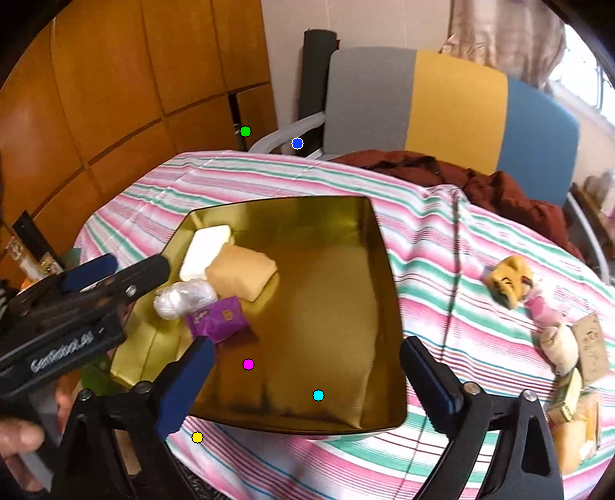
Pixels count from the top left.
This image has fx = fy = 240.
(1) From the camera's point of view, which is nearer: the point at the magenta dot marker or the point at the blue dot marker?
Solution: The point at the magenta dot marker
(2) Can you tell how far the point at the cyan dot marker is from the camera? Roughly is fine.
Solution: 197 mm
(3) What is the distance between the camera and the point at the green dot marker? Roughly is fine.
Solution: 1123 mm
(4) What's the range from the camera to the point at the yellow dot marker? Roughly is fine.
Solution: 168 mm
